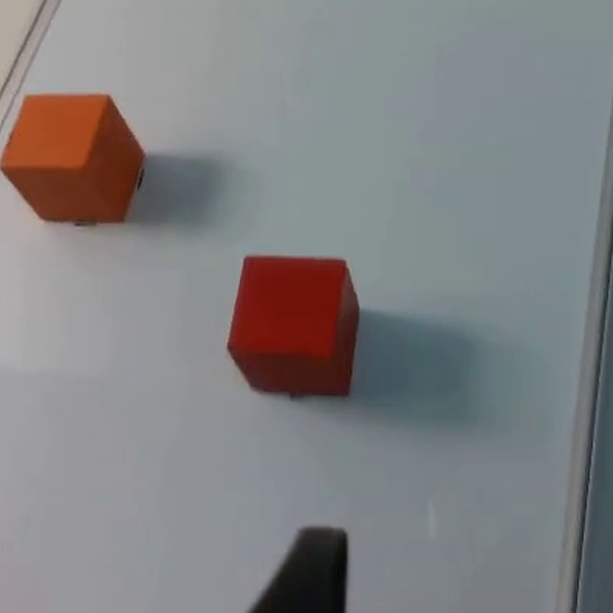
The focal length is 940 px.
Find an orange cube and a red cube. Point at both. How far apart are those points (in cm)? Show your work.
Orange cube: at (73, 158), depth ~ 49.3 cm
Red cube: at (294, 325), depth ~ 42.8 cm
Offset in the image plane ~ 14.9 cm
Depth offset = 49.3 - 42.8 = 6.5 cm
Straight-line distance = sqrt(offset in the image plane**2 + depth offset**2) = sqrt(14.9**2 + 6.5**2) = 16.3 cm
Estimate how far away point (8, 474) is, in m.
0.47
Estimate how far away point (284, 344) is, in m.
0.42
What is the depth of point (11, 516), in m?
0.46
